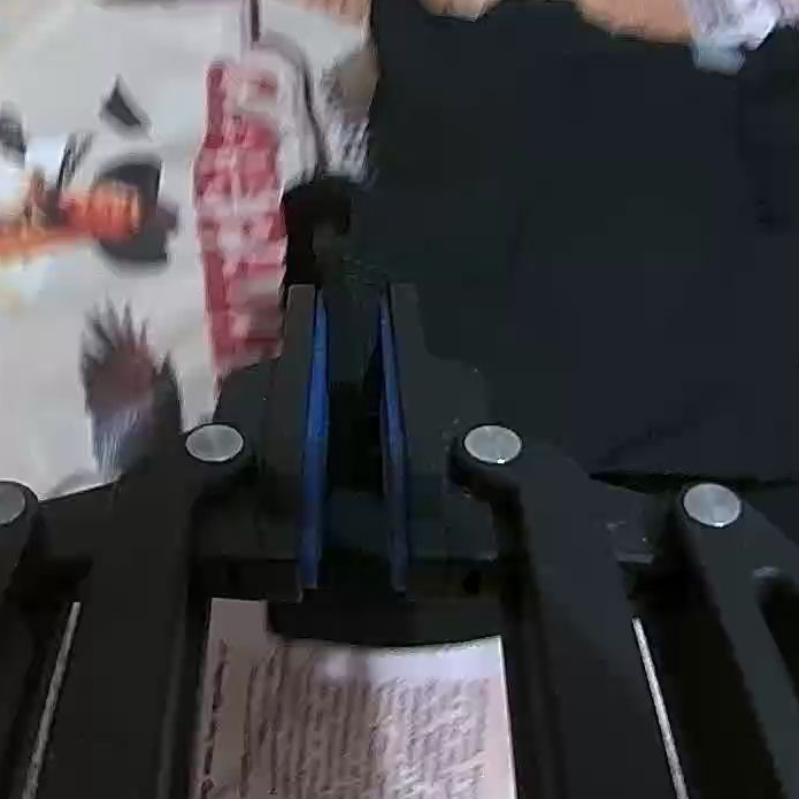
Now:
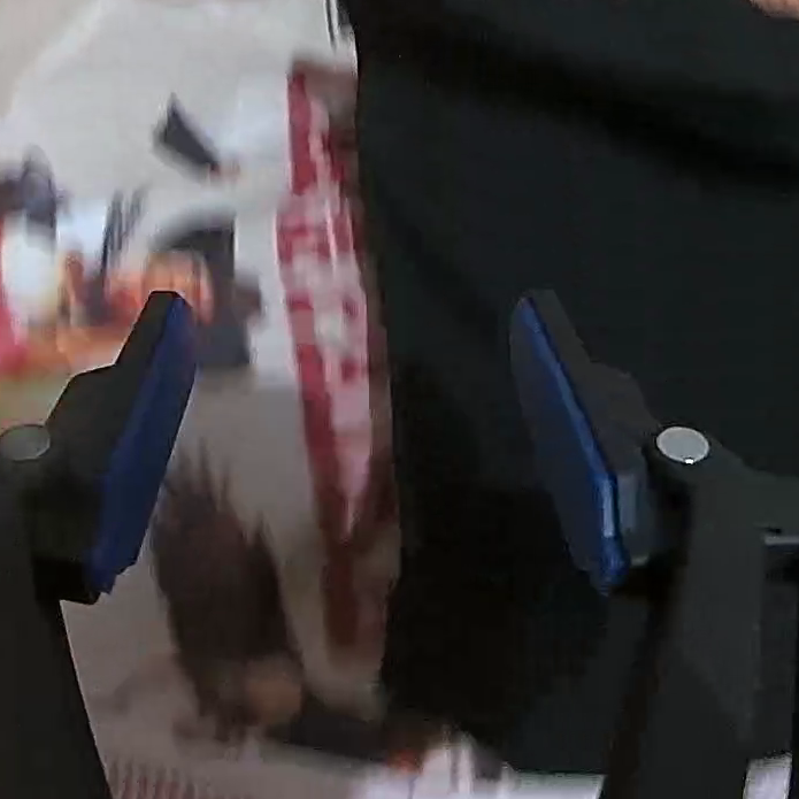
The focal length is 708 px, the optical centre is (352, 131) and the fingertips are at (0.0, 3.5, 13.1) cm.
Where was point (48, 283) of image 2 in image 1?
[17, 192]
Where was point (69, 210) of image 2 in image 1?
[35, 144]
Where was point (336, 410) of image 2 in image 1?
[231, 293]
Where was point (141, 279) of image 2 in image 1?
[87, 197]
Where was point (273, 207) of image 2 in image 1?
[190, 157]
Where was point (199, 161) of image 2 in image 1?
[134, 126]
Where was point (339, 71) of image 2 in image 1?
[249, 68]
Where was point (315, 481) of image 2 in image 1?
[213, 334]
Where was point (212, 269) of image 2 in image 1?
[141, 195]
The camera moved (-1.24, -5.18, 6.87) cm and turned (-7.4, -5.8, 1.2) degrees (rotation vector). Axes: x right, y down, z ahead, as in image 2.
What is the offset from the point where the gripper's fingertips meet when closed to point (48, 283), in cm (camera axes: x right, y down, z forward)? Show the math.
Match in image 1: (17, 192)
Lens distortion: noticeable, but triangulation still works here
Without the rotation = (17, 192) rotated by (7.4, 5.8, -1.2) degrees = (102, 106)
Parallax in y = 106 − 283 = -177 px
Pixels from centre = 106 − 131 = -25 px
Depth = (focal length × move down − pixels from centre × move ahead) ÷ parallax = (708 × (-5.18) − (-25) × 6.87) ÷ (-177) = (-3667.44 − (-171.75)) ÷ (-177) = -3495.69 ÷ (-177) = 19.7 cm
Right of the camera ≈ -9.2 cm
Down from the camera ≈ 4.6 cm
Offset = (right, down, depth) − fingertips = (-9.2, 4.6, 19.7) − (0.0, 3.5, 13.1) = (-9.2, 1.1, 6.6) cm
Would the fingertips close on that exact spot? no
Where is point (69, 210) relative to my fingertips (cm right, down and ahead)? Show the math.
Match in image 1: (35, 144)
Lens distortion: noticeable, but triangulation still works here
Without the rotation = (35, 144) rotated by (7.4, 5.8, -1.2) degrees = (116, 59)
Parallax in y = 59 − 210 = -151 px
Pixels from centre = 59 − 131 = -72 px
Depth = (focal length × move down − pixels from centre × move ahead) ÷ parallax = (708 × (-5.18) − (-72) × 6.87) ÷ (-151) = (-3667.44 − (-494.64)) ÷ (-151) = -3172.8 ÷ (-151) = 21.0 cm
Right of the camera ≈ -9.0 cm
Down from the camera ≈ 2.5 cm
Offset = (right, down, depth) − fingertips = (-9.0, 2.5, 21.0) − (0.0, 3.5, 13.1) = (-9.0, -1.0, 7.9) cm
Would the fingertips close on that exact spot? no
